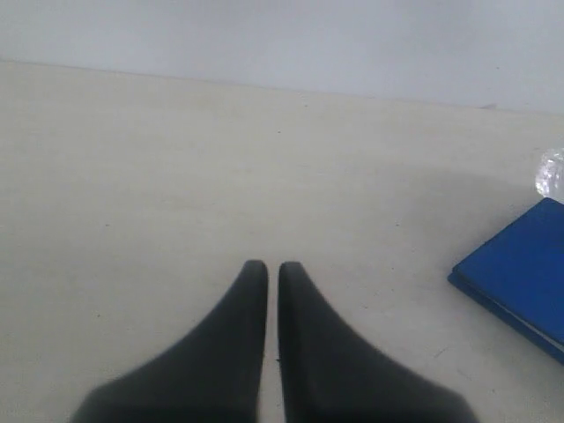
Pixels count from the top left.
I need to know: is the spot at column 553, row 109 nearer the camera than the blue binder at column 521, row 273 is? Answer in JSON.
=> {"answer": false}
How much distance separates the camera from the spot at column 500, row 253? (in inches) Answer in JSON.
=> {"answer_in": 15.0}
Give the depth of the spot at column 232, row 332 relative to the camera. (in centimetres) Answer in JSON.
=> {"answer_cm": 7.7}
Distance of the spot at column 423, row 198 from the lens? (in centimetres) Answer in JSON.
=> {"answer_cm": 45.3}
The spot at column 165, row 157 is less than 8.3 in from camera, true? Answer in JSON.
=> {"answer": false}
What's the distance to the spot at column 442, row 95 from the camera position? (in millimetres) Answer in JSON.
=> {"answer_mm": 649}
